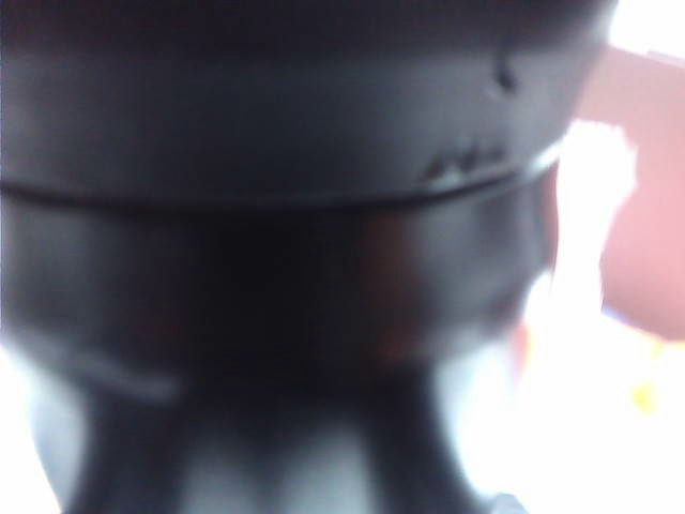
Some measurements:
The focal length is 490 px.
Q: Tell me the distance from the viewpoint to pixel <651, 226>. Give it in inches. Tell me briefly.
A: The photo places pixel <651, 226> at a depth of 17.5 in.
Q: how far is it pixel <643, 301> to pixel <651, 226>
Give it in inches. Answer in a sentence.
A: The actual distance between pixel <643, 301> and pixel <651, 226> is close to 2.9 in.
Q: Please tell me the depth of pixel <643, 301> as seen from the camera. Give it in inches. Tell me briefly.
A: By my estimate, pixel <643, 301> is 18.4 in from the camera.
